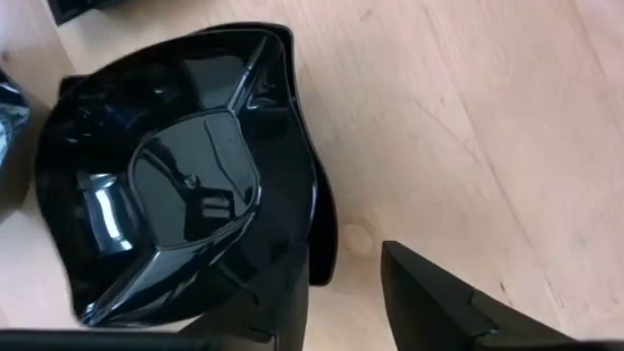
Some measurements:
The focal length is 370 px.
Input: Does the camera see the squarish plate near (x=184, y=186) at a greater distance than the spot at pixel (x=313, y=36)?
Output: No
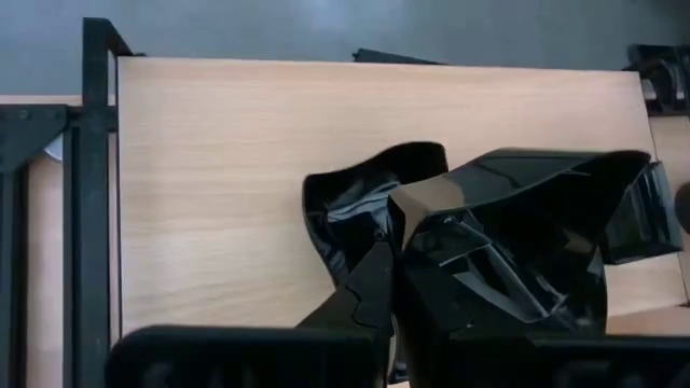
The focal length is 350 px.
Input: Does the camera see the mini shaped plate near (x=518, y=237) at a greater distance than the spot at pixel (x=500, y=115)?
Output: No
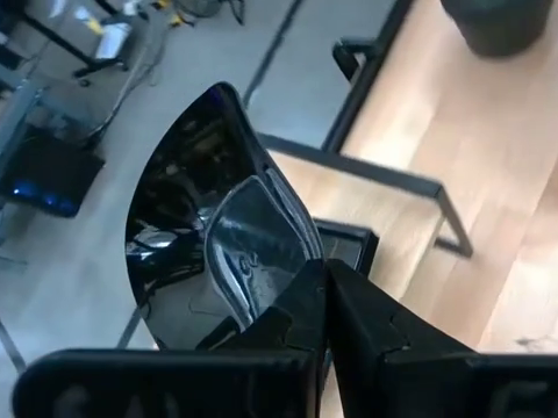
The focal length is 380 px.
Input: Does the camera see the spot at pixel (x=336, y=366) at a greater distance than the glossy black mini plate near (x=212, y=225)?
Output: No
